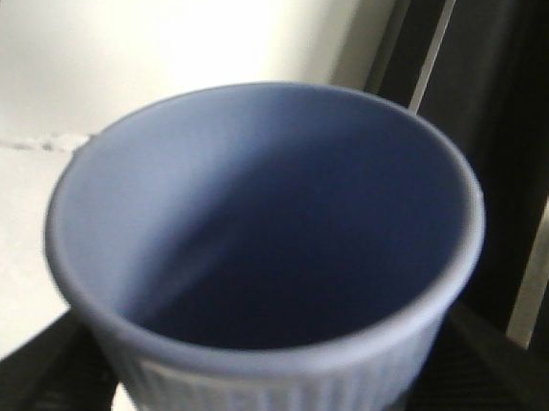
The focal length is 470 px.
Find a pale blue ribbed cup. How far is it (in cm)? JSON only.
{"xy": [268, 242], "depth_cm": 13.6}
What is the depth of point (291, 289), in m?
0.140
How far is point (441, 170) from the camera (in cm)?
9.2
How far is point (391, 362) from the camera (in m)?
0.070
